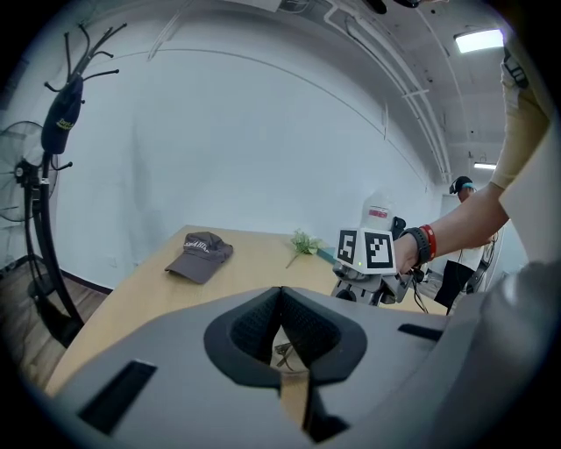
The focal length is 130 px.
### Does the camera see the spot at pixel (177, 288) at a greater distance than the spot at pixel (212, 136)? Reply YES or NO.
NO

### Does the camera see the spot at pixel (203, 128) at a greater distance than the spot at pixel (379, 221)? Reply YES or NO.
NO

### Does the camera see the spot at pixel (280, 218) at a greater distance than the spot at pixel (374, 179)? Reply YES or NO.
NO

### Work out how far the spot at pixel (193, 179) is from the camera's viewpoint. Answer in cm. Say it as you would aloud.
eighty-one centimetres

